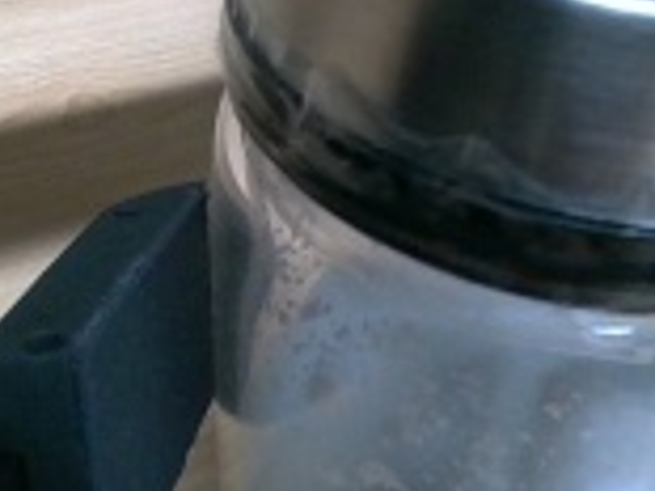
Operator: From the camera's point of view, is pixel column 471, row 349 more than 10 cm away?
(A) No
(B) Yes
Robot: A
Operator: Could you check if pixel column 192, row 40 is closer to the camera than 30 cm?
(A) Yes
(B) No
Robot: A
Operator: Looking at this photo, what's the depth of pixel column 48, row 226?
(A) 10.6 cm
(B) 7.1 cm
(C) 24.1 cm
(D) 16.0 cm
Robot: D
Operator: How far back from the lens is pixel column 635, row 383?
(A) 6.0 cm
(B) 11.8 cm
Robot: A
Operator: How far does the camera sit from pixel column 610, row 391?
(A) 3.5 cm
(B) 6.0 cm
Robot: B
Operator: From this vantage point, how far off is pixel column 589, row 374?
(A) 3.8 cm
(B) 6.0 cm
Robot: B
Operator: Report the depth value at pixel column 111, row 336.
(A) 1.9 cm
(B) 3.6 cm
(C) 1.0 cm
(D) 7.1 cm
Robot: D
